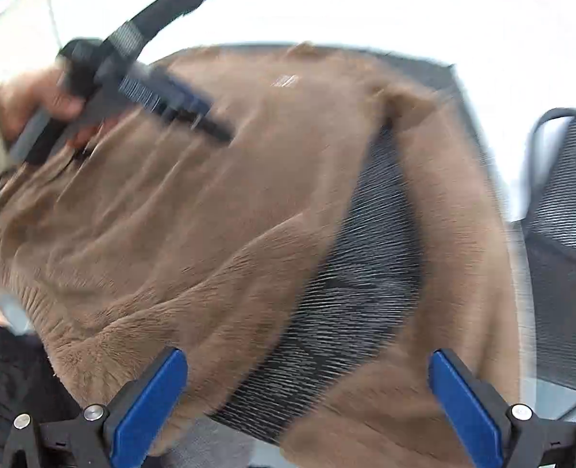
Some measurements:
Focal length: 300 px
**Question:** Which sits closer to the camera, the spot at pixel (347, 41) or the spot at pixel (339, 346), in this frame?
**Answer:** spot at pixel (339, 346)

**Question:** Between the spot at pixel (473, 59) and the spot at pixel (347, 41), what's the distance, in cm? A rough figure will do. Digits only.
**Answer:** 34

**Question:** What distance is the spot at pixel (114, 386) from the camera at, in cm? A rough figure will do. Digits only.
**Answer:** 15

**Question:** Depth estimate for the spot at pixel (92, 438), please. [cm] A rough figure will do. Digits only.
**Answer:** 5

